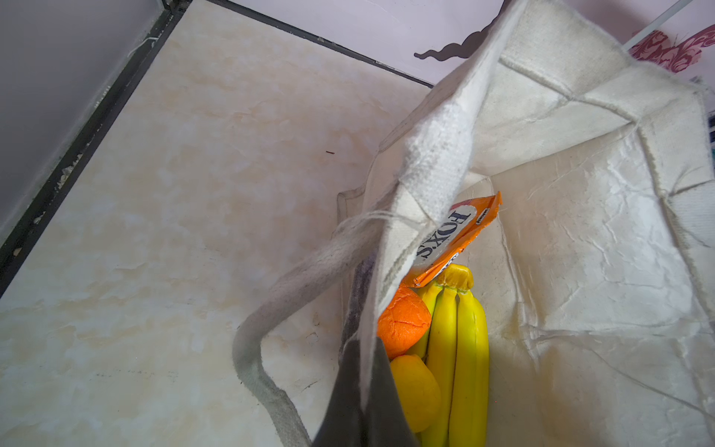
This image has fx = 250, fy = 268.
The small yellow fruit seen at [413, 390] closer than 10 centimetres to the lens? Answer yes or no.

no

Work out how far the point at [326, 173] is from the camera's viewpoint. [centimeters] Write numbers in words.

thirty-eight centimetres

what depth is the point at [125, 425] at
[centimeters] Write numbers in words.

twenty-two centimetres

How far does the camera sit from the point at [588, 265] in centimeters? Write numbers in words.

twenty-two centimetres

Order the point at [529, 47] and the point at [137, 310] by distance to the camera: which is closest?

the point at [529, 47]

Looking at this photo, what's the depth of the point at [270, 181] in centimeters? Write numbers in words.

thirty-five centimetres

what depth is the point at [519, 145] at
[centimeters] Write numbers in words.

twenty centimetres

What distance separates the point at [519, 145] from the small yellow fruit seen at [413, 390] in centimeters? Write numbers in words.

twenty-three centimetres

